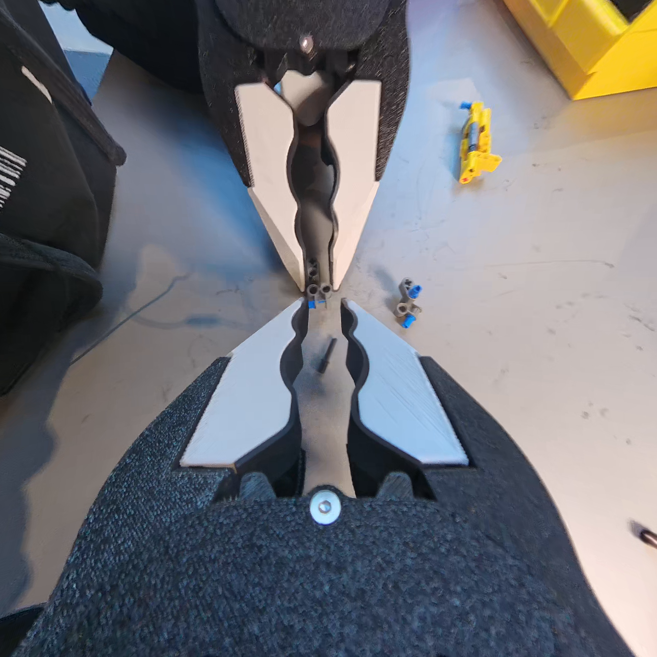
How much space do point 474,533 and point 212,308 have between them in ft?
0.567

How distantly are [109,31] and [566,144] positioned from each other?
395 mm

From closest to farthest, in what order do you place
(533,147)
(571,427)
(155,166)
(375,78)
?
(375,78)
(571,427)
(155,166)
(533,147)

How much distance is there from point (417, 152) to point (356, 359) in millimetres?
208

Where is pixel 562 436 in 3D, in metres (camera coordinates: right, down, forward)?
(0.141, 0.065, 0.167)

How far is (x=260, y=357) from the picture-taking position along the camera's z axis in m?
0.094

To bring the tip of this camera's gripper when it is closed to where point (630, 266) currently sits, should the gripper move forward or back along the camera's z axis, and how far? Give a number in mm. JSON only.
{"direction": "forward", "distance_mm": 52}

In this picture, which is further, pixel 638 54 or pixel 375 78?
pixel 638 54

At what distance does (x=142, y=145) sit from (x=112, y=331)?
0.150 m

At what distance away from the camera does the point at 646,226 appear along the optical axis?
21.6 centimetres

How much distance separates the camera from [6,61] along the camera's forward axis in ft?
0.412

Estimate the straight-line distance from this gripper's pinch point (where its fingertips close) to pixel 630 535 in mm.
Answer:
211

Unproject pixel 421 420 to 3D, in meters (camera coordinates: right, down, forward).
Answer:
(0.025, 0.024, 0.073)

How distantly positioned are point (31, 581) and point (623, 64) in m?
0.517

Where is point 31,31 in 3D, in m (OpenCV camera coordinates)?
(-0.159, -0.159, 0.147)

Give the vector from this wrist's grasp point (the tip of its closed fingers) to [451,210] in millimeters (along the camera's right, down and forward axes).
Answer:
(94, -76, 59)

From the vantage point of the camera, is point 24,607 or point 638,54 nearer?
point 24,607

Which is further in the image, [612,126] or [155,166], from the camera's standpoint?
[612,126]

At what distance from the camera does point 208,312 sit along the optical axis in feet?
0.586

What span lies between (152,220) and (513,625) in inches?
9.77

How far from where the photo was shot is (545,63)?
0.873 feet

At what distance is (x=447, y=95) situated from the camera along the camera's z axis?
0.811 feet

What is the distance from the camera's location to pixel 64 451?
0.151 m

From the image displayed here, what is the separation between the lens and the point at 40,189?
0.471 feet

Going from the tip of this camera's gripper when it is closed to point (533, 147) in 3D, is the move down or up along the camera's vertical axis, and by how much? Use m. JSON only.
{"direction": "up", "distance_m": 0.139}

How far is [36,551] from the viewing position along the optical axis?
137mm

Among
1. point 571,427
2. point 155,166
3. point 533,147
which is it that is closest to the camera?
point 571,427
